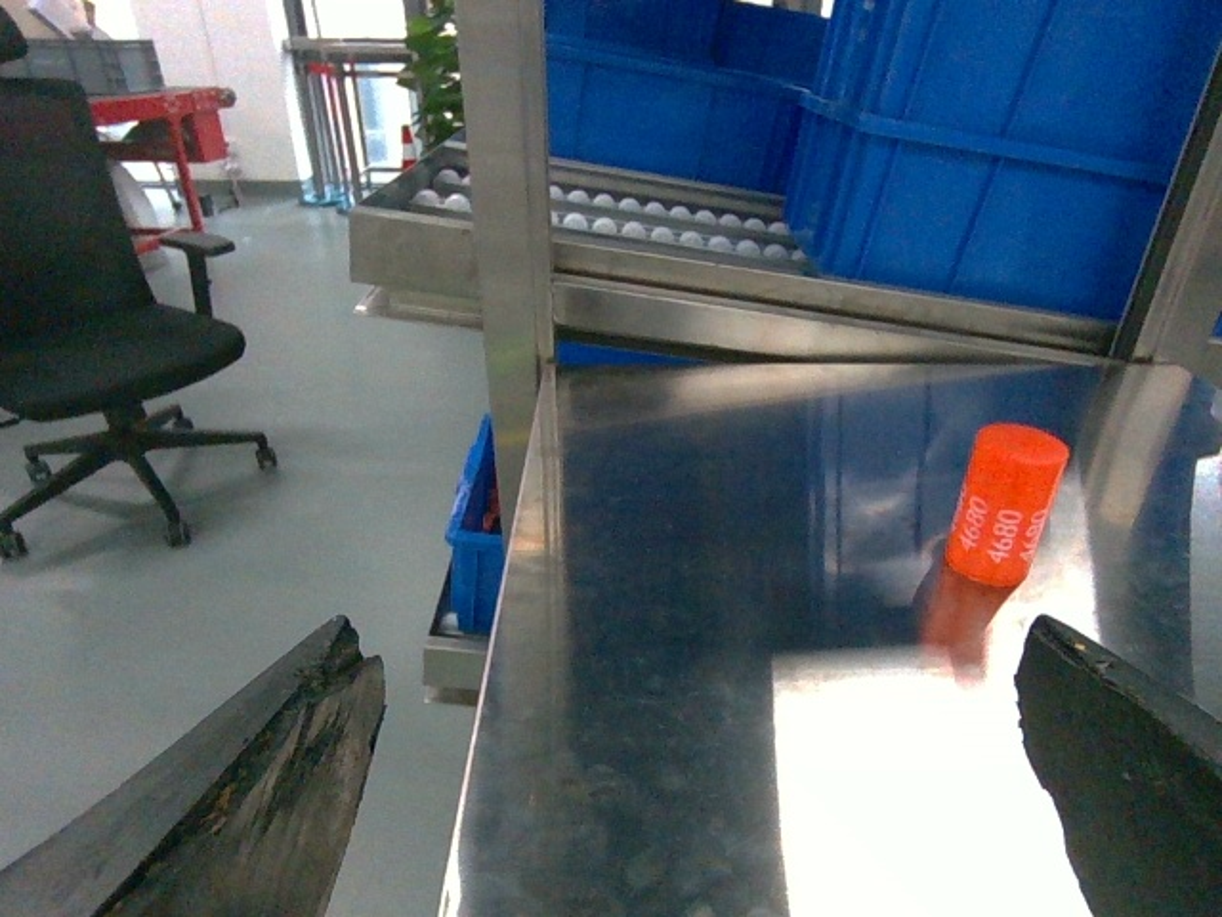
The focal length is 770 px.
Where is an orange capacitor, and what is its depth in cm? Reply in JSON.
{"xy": [1016, 467], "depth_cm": 40.0}
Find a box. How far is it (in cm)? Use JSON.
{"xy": [478, 568], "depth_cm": 96.7}
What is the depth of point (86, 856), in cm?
6.1
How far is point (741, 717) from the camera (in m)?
0.345
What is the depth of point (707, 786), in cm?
31.2
